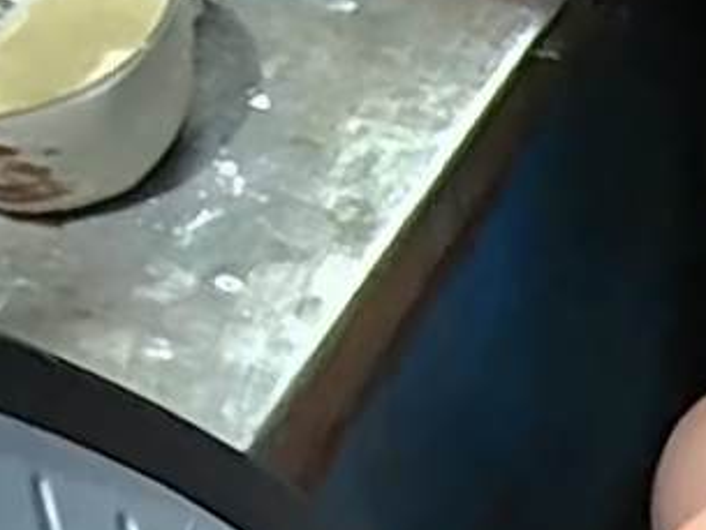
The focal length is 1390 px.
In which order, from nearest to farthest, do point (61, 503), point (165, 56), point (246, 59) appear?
1. point (61, 503)
2. point (165, 56)
3. point (246, 59)

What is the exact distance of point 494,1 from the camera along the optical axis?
515mm

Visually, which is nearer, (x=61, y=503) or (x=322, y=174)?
(x=61, y=503)

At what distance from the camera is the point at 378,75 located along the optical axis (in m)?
0.50

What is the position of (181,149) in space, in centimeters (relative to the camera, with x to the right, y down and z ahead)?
(-5.9, -4.0, 49.2)

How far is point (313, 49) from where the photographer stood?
1.686 ft

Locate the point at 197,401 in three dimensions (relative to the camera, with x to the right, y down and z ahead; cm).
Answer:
(-4.6, 4.1, 43.0)

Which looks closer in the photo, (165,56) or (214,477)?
(214,477)

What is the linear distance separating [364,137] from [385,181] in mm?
22

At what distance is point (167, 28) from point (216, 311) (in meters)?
0.09

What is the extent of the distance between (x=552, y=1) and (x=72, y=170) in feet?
0.61

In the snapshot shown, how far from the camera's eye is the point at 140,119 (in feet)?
1.50

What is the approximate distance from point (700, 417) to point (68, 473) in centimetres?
44.2

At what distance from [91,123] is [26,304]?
0.06 m

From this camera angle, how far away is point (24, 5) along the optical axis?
0.47 m

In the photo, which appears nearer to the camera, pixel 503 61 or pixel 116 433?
pixel 116 433

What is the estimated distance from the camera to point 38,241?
47.7 cm

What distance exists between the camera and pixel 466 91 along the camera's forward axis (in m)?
0.49

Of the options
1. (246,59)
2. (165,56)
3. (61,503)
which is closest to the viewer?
(61,503)

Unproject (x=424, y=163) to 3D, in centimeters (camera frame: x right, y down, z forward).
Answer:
(2.4, -3.5, 47.2)

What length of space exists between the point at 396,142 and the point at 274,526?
229 millimetres

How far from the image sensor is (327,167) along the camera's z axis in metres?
0.48

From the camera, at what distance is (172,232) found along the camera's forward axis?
0.47 m
